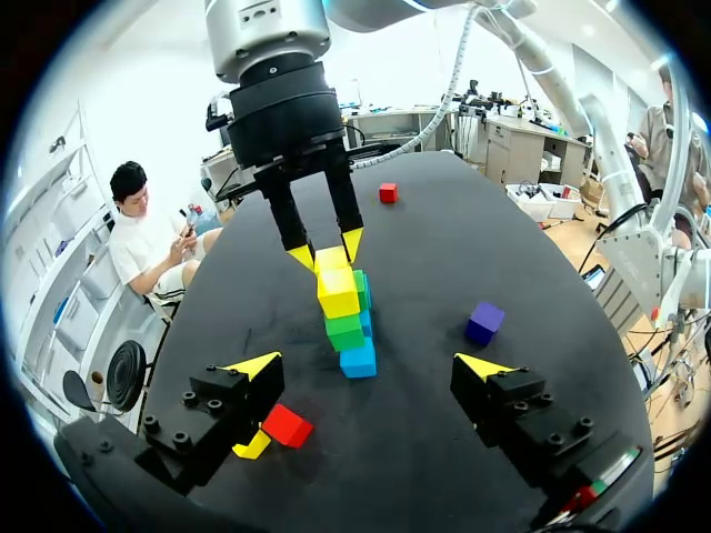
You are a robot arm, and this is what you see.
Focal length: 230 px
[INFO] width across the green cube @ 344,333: 1 inch
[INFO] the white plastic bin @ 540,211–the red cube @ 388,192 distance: 68 inches
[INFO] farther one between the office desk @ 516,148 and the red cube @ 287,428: The office desk
